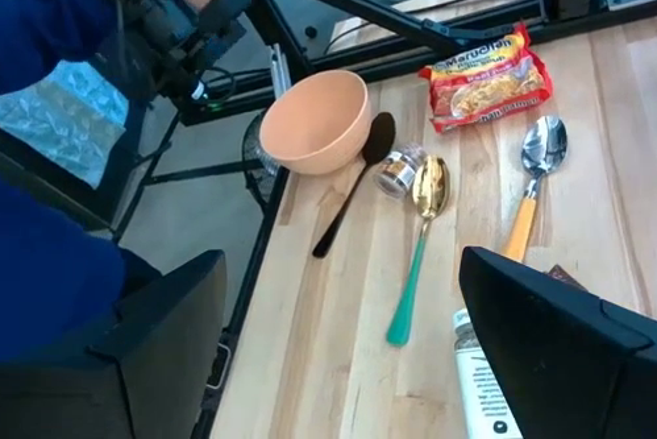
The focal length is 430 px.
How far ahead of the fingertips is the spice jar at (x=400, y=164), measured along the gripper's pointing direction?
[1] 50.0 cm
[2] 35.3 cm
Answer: 2
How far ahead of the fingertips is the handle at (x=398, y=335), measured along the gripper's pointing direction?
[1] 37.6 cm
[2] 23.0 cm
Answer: 2
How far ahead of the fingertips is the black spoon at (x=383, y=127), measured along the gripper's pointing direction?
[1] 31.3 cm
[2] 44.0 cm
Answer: 2
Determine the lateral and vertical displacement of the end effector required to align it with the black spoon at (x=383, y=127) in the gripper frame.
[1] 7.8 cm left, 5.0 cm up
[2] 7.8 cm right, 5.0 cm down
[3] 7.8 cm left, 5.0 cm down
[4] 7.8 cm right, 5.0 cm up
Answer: 2
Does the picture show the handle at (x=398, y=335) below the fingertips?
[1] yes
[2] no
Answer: 1
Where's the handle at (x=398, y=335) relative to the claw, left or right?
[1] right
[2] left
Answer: 1
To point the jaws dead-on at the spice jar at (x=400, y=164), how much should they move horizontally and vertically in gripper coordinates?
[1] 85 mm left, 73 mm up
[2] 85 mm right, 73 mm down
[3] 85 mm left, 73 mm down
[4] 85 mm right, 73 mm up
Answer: 2
